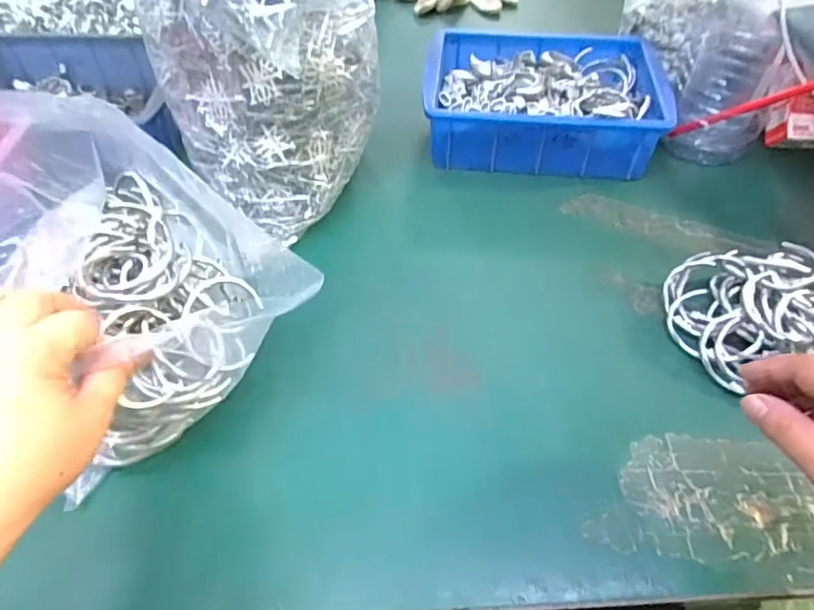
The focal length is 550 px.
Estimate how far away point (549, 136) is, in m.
0.57
